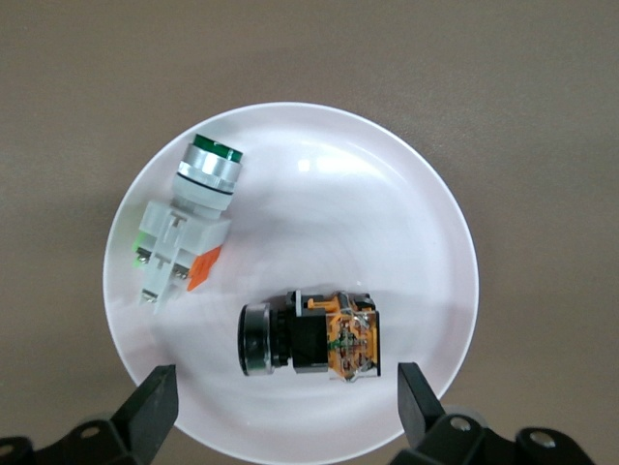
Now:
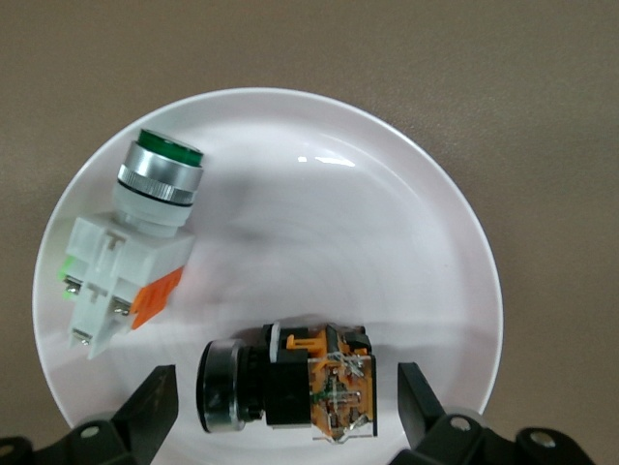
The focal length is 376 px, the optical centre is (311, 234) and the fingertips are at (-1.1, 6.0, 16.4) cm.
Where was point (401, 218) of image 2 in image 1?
[399, 205]
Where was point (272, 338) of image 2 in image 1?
[296, 299]
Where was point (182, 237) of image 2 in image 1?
[224, 220]
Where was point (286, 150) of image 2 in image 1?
[307, 151]
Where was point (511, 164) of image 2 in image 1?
[485, 162]
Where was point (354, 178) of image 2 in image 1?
[361, 173]
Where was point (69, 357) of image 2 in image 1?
[134, 317]
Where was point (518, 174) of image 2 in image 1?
[491, 170]
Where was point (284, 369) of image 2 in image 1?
[307, 323]
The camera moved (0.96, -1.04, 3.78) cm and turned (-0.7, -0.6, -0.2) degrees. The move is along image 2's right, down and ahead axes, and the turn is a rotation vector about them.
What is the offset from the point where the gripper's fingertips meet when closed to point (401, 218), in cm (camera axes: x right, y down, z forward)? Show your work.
In image 1: (399, 205)
Lens distortion: small
Without the rotation = (399, 205) rotated by (0.7, 0.6, 0.2) degrees = (403, 201)
Disparity in y = 201 − 218 = -17 px
Pixels from centre = 201 − 234 = -33 px
Depth = (focal length × move down − pixels from centre × move ahead) / disparity = (376 × (-1.04) − (-33) × 3.78) / (-17) = (-391.04 − (-124.74)) / (-17) = -266.3 / (-17) = 15.7 cm
Right of the camera = (x − centre x) × depth / focal length = (401 − 311) × 15.7 / 376 = 3.8 cm
Down from the camera = (y − centre y) × depth / focal length = (218 − 234) × 15.7 / 376 = -0.7 cm
Offset = (right, down, depth) − fingertips = (3.8, -0.7, 15.7) − (-1.1, 6.0, 16.4) = (4.9, -6.7, -0.7) cm
Would closing now pinch that exact spot? no
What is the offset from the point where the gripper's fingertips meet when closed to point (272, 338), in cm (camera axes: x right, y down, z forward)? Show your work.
In image 1: (296, 299)
Lens distortion: small
Without the rotation = (296, 299) rotated by (0.7, 0.6, 0.2) degrees = (300, 294)
Disparity in y = 294 − 338 = -44 px
Pixels from centre = 294 − 234 = 60 px
Depth = (focal length × move down − pixels from centre × move ahead) / disparity = (376 × (-1.04) − 60 × 3.78) / (-44) = (-391.04 − 226.8) / (-44) = -617.84 / (-44) = 14.0 cm
Right of the camera = (x − centre x) × depth / focal length = (272 − 311) × 14.0 / 376 = -1.5 cm
Down from the camera = (y − centre y) × depth / focal length = (338 − 234) × 14.0 / 376 = 3.9 cm
Offset = (right, down, depth) − fingertips = (-1.5, 3.9, 14.0) − (-1.1, 6.0, 16.4) = (-0.4, -2.1, -2.4) cm
Would closing now pinch that exact spot? no
